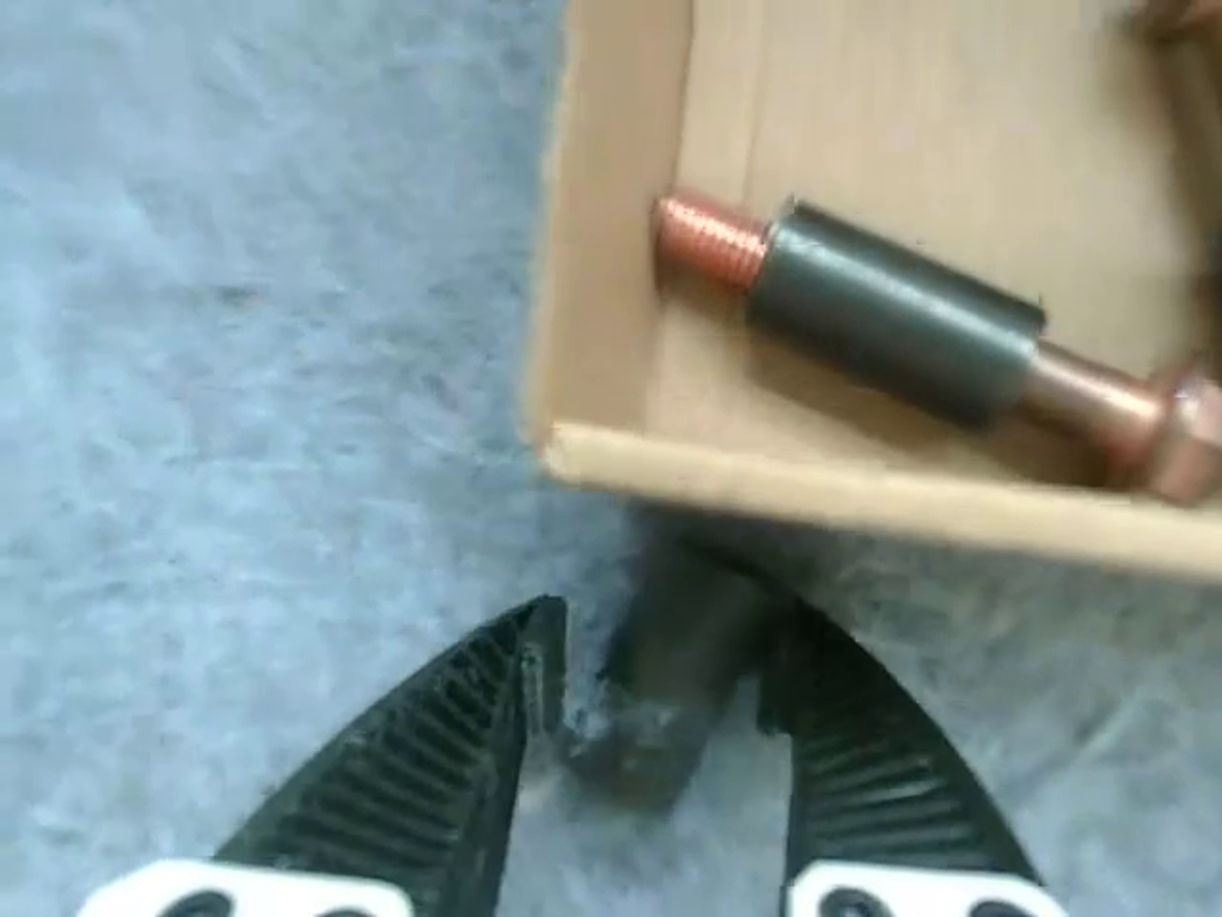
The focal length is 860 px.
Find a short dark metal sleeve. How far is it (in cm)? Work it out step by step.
Position in the image: (923, 333)
Endpoints: (765, 262), (1025, 378)
Size in the image = sqrt((1025 - 765)^2 + (378 - 262)^2) = 285 px
True size: about 3.4 cm
Depth = focal length * true size / size in the image = 860 * 3.4 / 285 = 10.3 cm
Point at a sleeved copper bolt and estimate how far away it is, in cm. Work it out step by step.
Position in the image: (1156, 430)
Endpoints: (915, 400), (963, 277)
Size in the image = sqrt((963 - 915)^2 + (400 - 277)^2) = 132 px
True size: about 1.6 cm
Depth = focal length * true size / size in the image = 860 * 1.6 / 132 = 10.4 cm
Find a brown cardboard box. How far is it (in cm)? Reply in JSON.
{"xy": [995, 134], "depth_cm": 11.6}
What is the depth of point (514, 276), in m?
0.129
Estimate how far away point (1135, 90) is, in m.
0.113
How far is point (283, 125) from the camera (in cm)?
13.6
